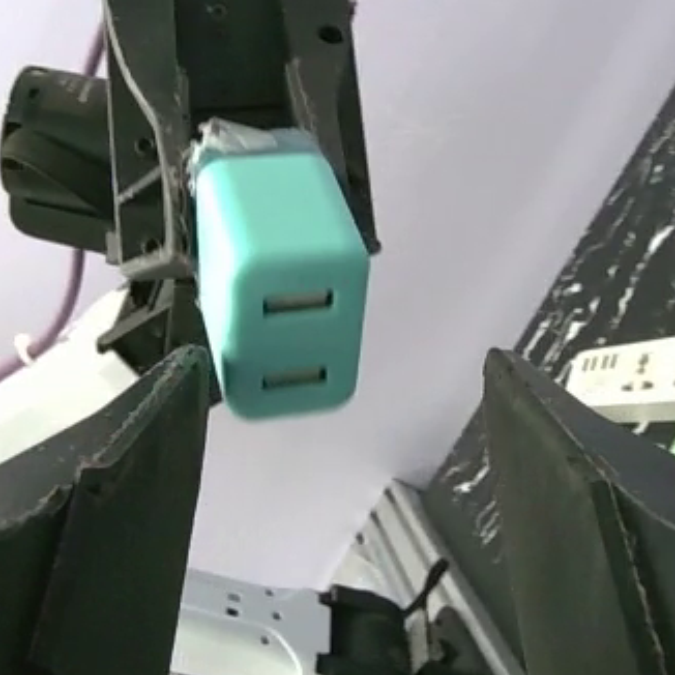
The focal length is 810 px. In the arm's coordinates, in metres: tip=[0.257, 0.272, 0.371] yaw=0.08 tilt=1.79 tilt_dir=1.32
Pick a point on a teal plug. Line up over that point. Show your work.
Teal plug: at (284, 259)
Spot straight below the gripper: (344, 369)
Error right in the image ≈ 0.015 m (measured in the arm's xy plane; from this camera angle, the point appears left of the landing spot)
Error up in the image ≈ -0.003 m
Image right, in the arm's axes = (cos(yaw), sin(yaw)) = (cos(0.08), sin(0.08)) = (0.997, 0.080)
Image up, in the arm's axes = (-sin(yaw), cos(yaw)) = (-0.080, 0.997)
Move = error right * image right + error up * image up = 0.015 * (0.997, 0.080) + (-0.003) * (-0.080, 0.997) = (0.015, -0.002) m
Goal = tip + move = (0.257, 0.272) + (0.015, -0.002) = (0.272, 0.270) m
Distance to move = sqrt(0.015^2 + (-0.002)^2) = 0.015 m
Lined up to begin with (within 0.02 m)? 0.015 < 0.02, so yes
